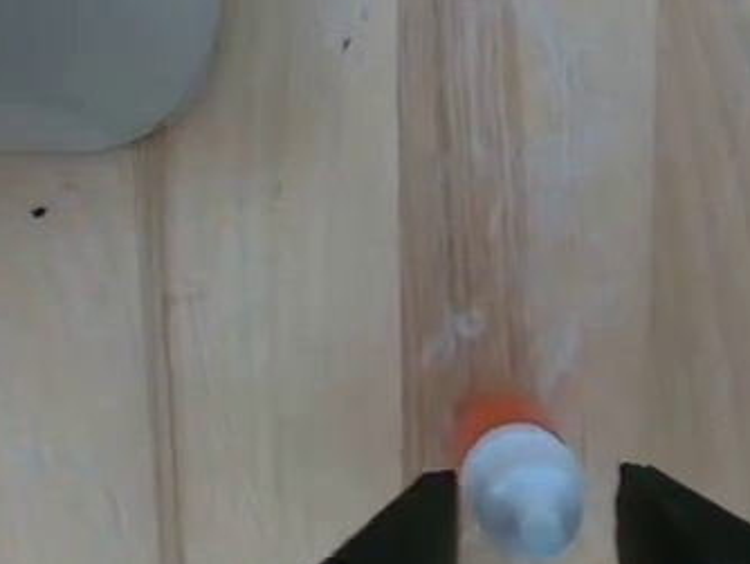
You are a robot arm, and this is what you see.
- How wide is the white cap near (519, 475) where the fingers would close on it, in mm?
- 20 mm
- In this picture, how far from the camera is the white cap near (519, 475), in mm?
- 101 mm
